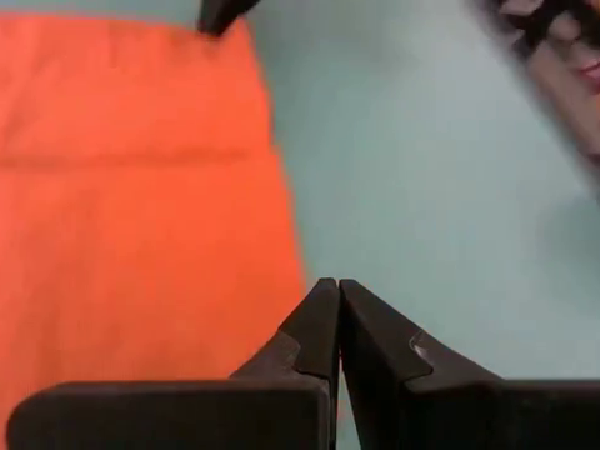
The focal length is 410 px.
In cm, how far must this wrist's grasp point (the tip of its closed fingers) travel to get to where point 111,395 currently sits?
7.9

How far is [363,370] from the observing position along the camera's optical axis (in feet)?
0.260

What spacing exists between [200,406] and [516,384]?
0.092ft

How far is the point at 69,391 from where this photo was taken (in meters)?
0.035

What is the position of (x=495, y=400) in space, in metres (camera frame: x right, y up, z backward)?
(0.018, -0.016, -0.036)

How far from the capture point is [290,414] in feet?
0.117

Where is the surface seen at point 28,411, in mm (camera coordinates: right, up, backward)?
(-24, -17, -36)

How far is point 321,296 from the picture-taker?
0.092 metres

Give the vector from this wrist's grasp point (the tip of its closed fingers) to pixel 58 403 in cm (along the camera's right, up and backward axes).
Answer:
(-3.2, 0.4, 7.4)

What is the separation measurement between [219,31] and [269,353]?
0.264 m

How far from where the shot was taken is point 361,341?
0.079 metres

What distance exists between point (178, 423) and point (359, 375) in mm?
53

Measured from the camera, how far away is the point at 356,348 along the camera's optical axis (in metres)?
0.083

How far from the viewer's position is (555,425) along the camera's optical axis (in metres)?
0.036

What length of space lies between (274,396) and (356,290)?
0.211ft

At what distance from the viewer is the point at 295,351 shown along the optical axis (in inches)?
2.60

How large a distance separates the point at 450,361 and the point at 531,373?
0.448 ft

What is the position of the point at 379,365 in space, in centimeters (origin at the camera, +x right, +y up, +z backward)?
(1.4, -2.4, -6.9)

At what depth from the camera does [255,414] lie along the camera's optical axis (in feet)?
0.117

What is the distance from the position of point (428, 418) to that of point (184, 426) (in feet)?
0.101
